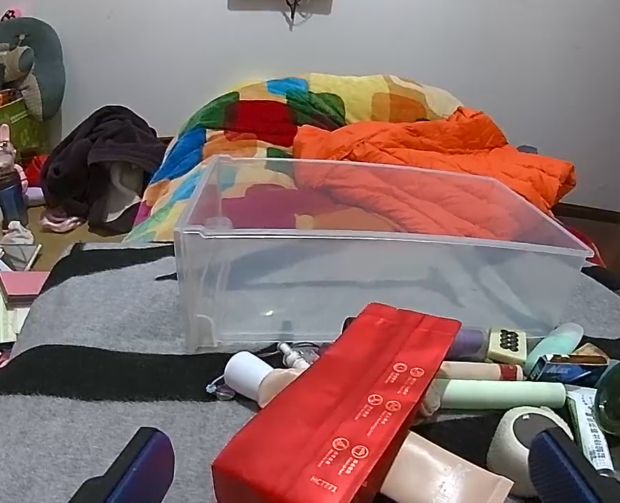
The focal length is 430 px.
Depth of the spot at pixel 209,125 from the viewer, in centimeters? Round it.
Its depth is about 89cm.
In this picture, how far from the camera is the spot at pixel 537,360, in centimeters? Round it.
About 21cm.
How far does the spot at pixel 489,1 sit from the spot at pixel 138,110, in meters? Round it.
Around 1.60m, point to point.
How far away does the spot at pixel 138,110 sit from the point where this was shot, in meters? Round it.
I'd say 1.72m.
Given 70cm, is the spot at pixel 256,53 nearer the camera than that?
No.
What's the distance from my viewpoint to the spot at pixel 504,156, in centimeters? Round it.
72cm from the camera.
